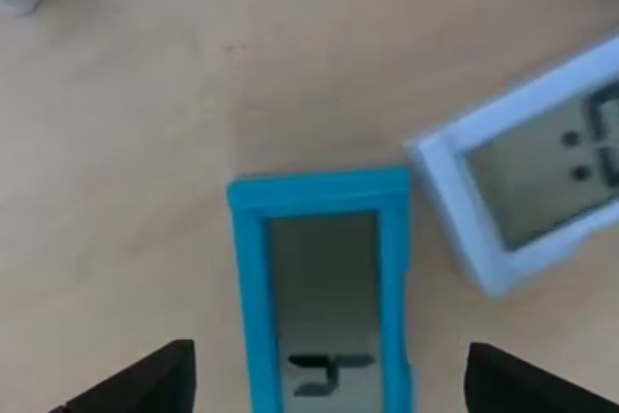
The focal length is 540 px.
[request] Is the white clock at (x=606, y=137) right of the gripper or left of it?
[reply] Right.
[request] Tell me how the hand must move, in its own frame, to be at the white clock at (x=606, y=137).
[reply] Right: 2.2 inches, up: 1.7 inches, forward: 0.5 inches.
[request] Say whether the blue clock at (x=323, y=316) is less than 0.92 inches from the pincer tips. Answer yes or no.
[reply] Yes.
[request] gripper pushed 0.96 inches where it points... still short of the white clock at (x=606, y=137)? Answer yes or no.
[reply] No.
